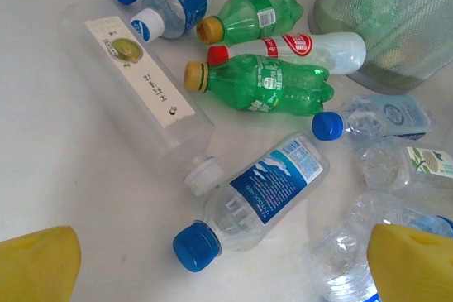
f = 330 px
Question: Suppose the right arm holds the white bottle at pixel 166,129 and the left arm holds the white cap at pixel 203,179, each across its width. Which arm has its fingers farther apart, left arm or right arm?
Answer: right arm

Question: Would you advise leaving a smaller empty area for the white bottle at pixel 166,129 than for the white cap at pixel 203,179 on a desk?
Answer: no

